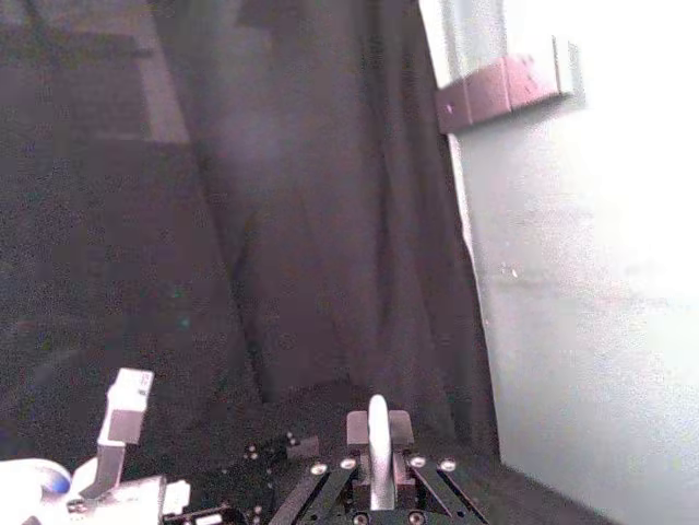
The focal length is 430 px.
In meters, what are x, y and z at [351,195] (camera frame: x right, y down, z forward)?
(0.004, -0.139, 0.878)

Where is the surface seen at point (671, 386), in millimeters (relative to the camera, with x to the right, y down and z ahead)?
(484, 185, 640)

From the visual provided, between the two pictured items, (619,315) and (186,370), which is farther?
(186,370)

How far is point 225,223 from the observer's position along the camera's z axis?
80.7cm

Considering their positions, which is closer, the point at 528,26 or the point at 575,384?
the point at 528,26

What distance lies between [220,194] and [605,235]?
0.66 m

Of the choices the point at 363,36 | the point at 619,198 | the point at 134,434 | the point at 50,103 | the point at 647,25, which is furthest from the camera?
the point at 363,36

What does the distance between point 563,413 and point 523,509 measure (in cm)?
39.7

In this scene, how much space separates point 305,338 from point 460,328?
0.33 m

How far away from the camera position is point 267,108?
0.81 m

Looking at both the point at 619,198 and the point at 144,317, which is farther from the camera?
the point at 144,317

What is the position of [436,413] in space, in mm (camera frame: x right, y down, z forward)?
(193, 333, 949)

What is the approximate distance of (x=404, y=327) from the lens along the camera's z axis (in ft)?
3.06

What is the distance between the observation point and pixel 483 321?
92.9 centimetres

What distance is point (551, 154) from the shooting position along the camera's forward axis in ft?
2.36

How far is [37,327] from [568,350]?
35.85 inches

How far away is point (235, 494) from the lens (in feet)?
1.29

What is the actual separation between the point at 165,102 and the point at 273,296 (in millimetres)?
404

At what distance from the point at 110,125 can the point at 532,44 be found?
2.341ft

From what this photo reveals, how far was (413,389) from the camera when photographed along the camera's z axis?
94.7 centimetres

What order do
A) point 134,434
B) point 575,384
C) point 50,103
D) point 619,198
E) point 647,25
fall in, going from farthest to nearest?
point 575,384 > point 50,103 > point 619,198 > point 647,25 > point 134,434

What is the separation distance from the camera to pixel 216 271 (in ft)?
2.65

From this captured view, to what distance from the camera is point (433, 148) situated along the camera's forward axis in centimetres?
87.6
